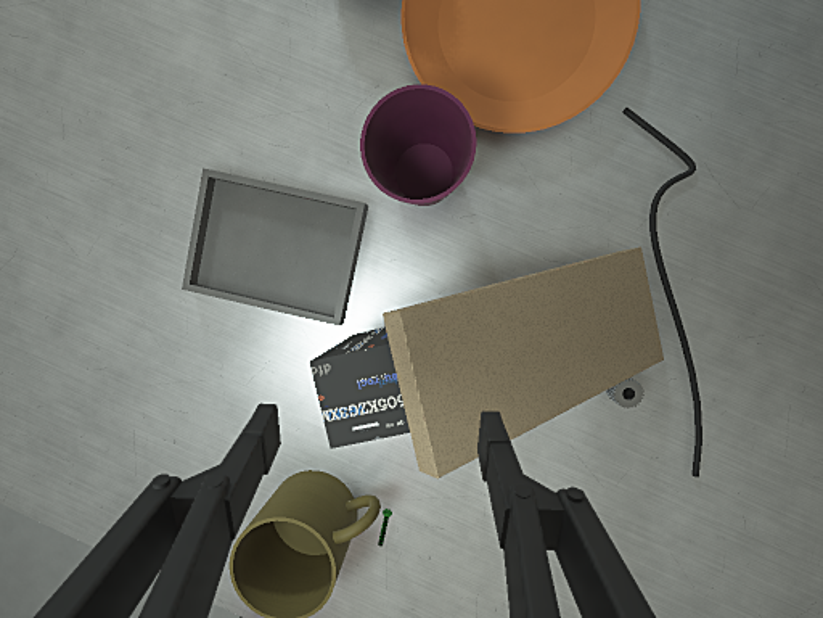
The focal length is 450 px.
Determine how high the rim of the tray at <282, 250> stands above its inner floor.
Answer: 1.3 cm
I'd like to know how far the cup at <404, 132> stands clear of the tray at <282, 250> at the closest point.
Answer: 2.7 cm
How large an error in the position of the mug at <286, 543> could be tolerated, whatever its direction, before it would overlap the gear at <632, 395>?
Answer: 22.4 cm
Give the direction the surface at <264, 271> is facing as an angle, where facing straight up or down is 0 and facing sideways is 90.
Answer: 0°
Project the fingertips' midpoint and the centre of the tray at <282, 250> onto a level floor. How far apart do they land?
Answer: 15.8 cm
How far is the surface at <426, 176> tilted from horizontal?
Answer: 0°
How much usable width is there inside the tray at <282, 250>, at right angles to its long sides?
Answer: 10.0 cm
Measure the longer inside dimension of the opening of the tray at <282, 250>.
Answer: 13.9 cm
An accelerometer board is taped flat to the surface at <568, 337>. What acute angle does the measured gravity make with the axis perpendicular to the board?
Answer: 37°
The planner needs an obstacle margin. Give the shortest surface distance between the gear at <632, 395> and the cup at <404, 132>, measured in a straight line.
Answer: 21.9 cm
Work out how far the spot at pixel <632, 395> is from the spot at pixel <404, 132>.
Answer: 30.0 cm
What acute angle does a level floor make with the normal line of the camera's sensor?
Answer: 84°
